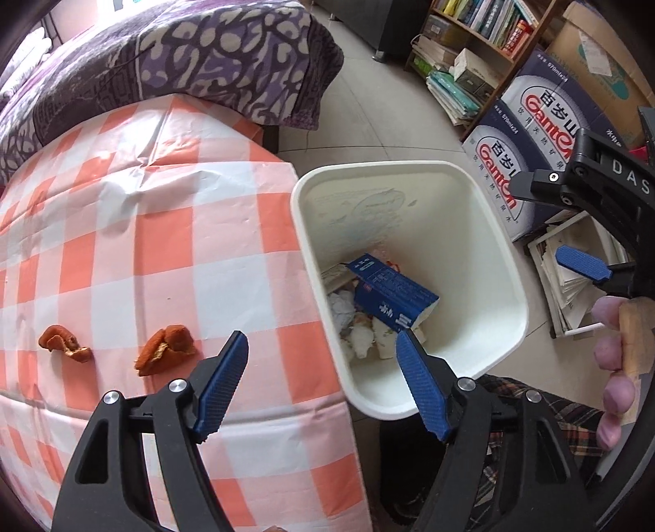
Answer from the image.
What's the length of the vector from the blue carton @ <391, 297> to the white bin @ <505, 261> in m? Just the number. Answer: 0.16
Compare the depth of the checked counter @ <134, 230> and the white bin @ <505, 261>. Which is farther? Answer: white bin
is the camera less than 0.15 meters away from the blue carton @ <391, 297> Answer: no
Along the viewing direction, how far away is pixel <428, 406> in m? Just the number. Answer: 0.07
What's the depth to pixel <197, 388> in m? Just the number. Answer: 0.07
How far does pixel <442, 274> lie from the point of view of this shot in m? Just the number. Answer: 0.35
